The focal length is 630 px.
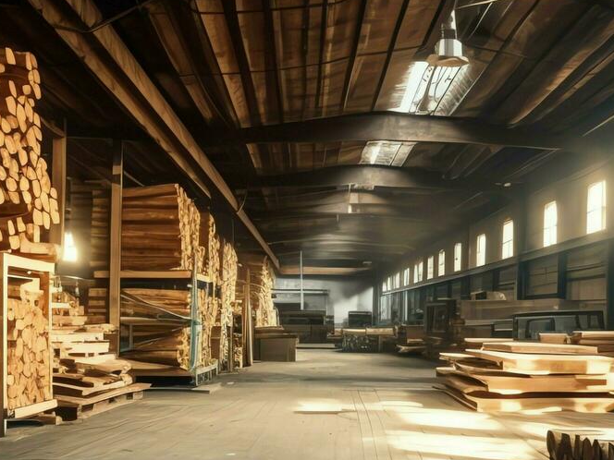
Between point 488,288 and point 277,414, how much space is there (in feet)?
54.6

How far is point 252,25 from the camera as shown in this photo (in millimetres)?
8521

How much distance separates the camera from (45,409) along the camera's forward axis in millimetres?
6833

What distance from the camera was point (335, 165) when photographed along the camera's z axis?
17302mm

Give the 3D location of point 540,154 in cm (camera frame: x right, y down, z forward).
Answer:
(596, -188, 1591)

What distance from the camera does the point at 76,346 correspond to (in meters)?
8.36

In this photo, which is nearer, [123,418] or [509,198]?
[123,418]

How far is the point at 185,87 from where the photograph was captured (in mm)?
10225

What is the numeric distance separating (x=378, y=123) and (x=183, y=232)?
4526 millimetres

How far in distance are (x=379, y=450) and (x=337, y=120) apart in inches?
326

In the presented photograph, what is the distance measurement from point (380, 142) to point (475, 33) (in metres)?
4.93

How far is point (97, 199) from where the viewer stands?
11.9 m

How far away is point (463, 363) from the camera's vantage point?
9917 millimetres

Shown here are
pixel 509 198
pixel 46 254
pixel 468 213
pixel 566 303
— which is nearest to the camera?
pixel 46 254

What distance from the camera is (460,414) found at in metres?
7.98

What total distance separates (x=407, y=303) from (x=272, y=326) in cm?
1368

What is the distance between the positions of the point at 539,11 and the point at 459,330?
35.7 ft

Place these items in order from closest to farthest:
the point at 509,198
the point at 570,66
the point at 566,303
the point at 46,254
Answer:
the point at 46,254 < the point at 570,66 < the point at 566,303 < the point at 509,198

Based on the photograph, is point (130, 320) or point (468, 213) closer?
point (130, 320)

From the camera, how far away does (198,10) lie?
788cm

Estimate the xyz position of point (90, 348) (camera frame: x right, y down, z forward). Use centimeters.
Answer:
(-291, 163, 860)

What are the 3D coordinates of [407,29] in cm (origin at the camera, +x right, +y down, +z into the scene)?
(143, -279, 903)

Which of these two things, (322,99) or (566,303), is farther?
(566,303)
